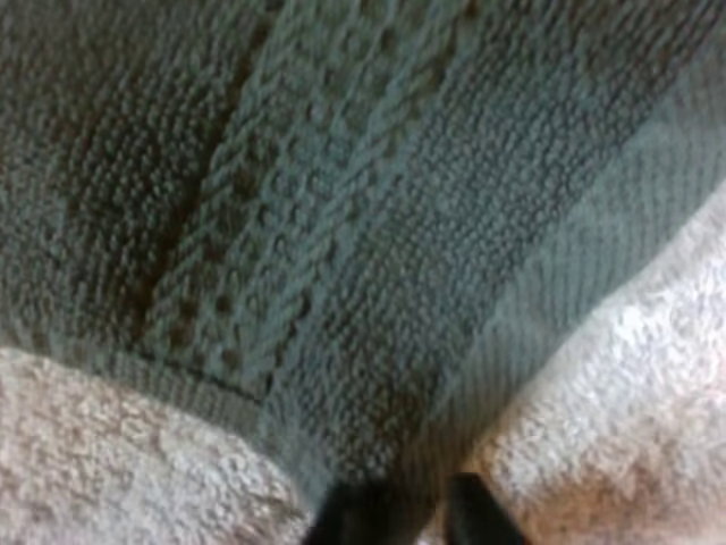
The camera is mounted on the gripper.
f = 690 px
I'd like the distance from the camera to the spot at pixel 568,166.
~0.096 m.
the depth at the spot at pixel 663,499?
~0.122 m.
Is distance camera to the spot at pixel 425,21 smaller than 0.066 m? Write 1 for yes and 0 for no.
0
